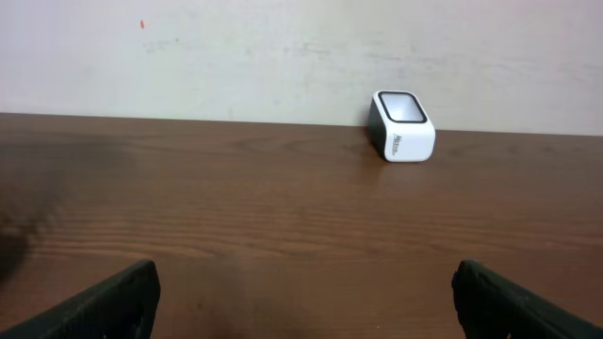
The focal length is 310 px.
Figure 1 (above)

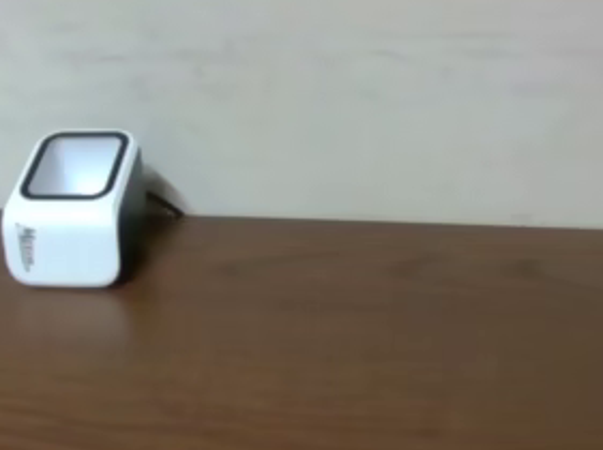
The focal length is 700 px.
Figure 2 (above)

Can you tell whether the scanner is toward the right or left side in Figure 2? left
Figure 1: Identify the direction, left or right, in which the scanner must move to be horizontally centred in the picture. left
